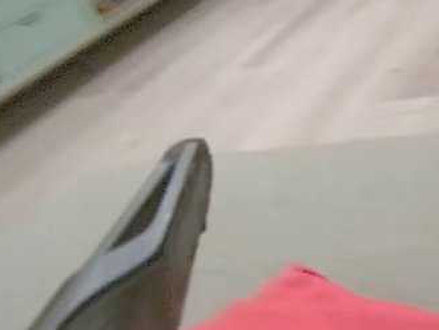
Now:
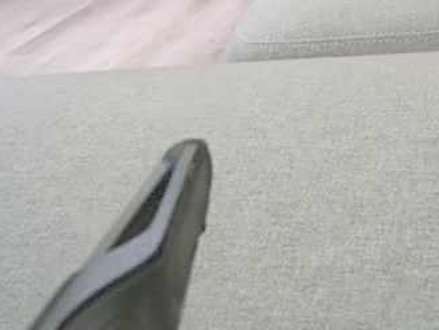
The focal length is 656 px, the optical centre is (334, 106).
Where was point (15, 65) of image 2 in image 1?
[247, 79]
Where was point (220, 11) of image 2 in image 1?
out of view
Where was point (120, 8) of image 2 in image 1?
[338, 5]
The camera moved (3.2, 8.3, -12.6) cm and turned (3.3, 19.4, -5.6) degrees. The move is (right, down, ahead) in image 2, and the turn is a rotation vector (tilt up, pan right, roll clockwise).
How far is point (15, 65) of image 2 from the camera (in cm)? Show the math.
In image 1: (247, 79)
Lens distortion: small
With the camera's turn undone = (247, 79) rotated by (-3.3, -19.4, 5.6) degrees = (3, 95)
Parallax in y = 95 - 65 = 30 px
Pixels from centre = 95 - 106 = -11 px
Depth = (focal length * move down - pixels from centre * move ahead) / parallax = (656 * 8.3 - (-11) * (-12.6)) / 30 = (5444.8 - 138.6) / 30 = 5306.2 / 30 = 176.9 cm
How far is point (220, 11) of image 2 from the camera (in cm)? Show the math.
In image 1: out of view, so can't triangulate
Depth by eye: about 201.4 cm
